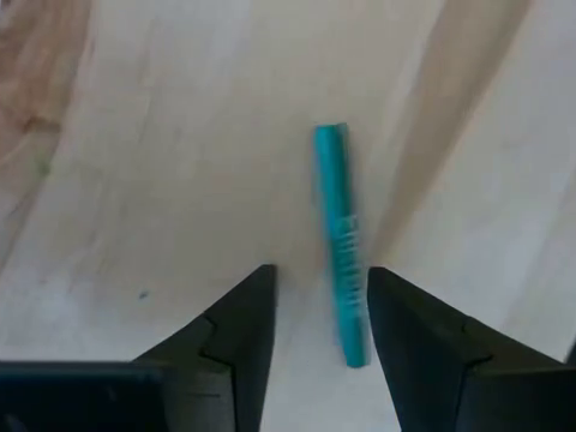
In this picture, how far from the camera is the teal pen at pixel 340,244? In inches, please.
4.0 in
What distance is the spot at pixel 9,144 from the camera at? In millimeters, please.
72 mm
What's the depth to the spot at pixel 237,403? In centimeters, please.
6.1 cm
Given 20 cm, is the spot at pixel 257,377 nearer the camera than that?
yes
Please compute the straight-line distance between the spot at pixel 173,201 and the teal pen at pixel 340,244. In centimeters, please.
4.3 cm
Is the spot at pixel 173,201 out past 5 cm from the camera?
yes
